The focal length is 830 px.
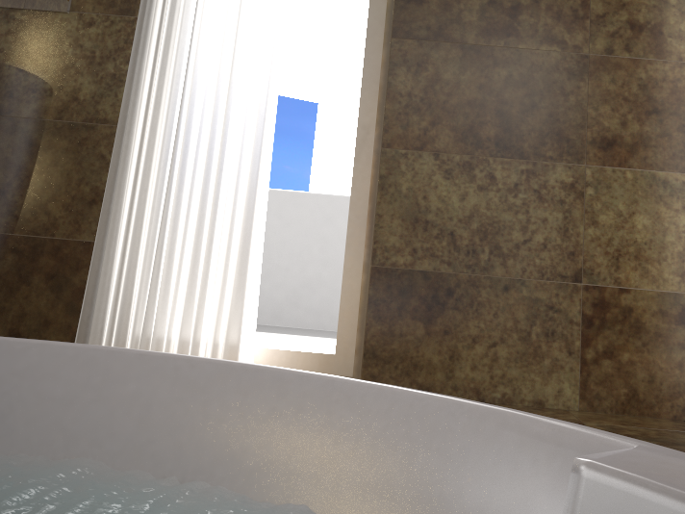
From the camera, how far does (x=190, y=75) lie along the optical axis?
2609 mm

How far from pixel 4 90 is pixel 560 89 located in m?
1.76

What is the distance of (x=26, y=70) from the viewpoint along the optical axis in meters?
2.65

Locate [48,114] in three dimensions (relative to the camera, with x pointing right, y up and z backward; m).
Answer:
(-0.92, 0.45, -2.65)

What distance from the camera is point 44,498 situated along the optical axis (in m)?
1.00

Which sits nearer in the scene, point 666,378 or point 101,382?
point 101,382

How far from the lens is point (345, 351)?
2.68 meters

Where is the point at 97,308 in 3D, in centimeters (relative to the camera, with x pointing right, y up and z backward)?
(-71, -14, -255)

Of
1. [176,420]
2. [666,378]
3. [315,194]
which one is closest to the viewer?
[176,420]

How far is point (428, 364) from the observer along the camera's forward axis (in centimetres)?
256

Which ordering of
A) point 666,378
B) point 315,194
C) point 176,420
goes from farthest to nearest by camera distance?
point 315,194
point 666,378
point 176,420

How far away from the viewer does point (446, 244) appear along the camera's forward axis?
256cm

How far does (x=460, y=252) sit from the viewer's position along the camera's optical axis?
8.40 feet

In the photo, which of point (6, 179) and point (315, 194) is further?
point (315, 194)

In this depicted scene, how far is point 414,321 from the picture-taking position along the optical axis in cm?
257

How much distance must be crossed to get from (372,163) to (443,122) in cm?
28

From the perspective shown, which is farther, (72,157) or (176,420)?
(72,157)

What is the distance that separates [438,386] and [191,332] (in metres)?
0.73

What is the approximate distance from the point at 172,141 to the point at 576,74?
1288 millimetres

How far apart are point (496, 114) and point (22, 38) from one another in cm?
154

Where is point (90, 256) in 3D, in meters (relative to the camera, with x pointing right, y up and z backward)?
(-0.76, 0.01, -2.63)

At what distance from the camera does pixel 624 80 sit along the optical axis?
2535 mm

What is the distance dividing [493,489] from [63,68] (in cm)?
218
